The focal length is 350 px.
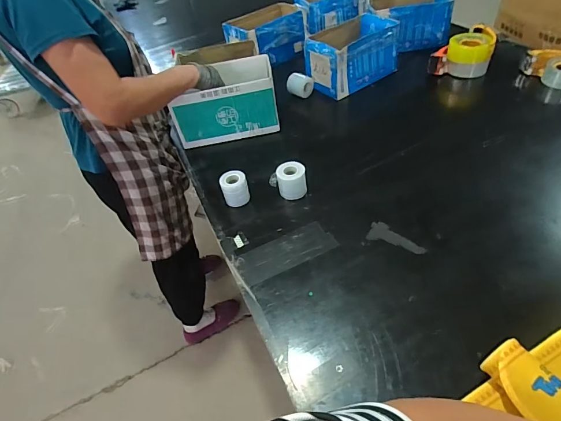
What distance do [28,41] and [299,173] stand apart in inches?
23.60

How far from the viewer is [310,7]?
1391mm

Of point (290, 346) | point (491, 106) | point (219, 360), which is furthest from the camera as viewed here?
point (219, 360)

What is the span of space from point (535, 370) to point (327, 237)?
1.294 feet

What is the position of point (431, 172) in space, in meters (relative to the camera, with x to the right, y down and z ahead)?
(0.347, -0.088, 0.793)

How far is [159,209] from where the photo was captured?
1.017m

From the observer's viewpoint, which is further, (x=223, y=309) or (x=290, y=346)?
(x=223, y=309)

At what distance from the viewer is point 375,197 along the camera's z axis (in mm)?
790

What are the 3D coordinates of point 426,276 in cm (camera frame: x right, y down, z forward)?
(26.5, 11.9, 62.7)

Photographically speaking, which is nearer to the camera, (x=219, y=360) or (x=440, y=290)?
(x=440, y=290)

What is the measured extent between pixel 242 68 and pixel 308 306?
740 millimetres

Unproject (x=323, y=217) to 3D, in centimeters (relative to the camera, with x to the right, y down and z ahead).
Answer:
(9.7, 1.5, 77.9)

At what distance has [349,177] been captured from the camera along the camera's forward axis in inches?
33.50

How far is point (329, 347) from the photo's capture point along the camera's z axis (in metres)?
0.569

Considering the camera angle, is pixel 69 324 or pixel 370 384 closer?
pixel 370 384

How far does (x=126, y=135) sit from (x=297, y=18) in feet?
2.733

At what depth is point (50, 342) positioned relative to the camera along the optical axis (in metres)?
1.605

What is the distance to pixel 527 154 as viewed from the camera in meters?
0.852

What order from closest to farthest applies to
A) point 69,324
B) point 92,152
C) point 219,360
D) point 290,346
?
point 290,346, point 92,152, point 219,360, point 69,324

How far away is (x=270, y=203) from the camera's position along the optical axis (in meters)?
0.844

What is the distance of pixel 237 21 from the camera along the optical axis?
136.9cm

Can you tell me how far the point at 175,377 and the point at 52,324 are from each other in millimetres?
686

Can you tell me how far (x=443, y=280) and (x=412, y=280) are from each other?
0.181 feet
